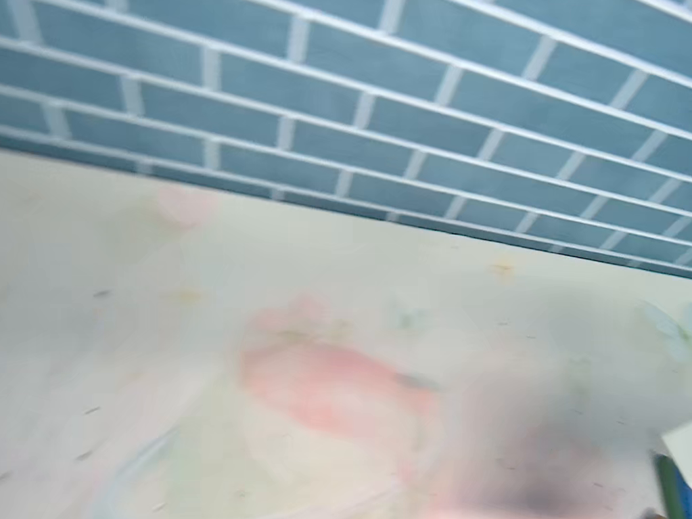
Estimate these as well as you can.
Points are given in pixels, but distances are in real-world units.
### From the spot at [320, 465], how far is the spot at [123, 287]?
about 20.7 cm

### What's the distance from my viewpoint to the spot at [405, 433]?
about 36.4 cm

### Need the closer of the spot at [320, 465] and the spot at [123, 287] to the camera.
the spot at [320, 465]

